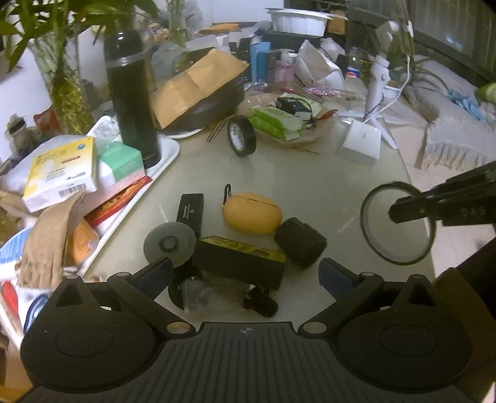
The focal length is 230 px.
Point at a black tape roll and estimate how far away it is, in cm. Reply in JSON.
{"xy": [241, 135], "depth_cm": 36.8}
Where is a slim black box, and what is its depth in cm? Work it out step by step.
Position in the image: (190, 211)
Endpoints: (177, 213), (202, 215)
Size in the image = sqrt((202 - 177)**2 + (215 - 213)**2) = 25 px
Physical size ~ 3.3 cm
Distance from the camera = focal length * physical size / size in the image = 230 * 3.3 / 25 = 30.4 cm
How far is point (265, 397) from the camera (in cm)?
3.5
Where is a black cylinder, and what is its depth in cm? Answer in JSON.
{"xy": [300, 242], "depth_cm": 23.2}
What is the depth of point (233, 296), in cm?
20.5
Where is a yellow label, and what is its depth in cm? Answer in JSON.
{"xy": [241, 247], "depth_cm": 21.5}
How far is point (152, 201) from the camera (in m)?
0.326
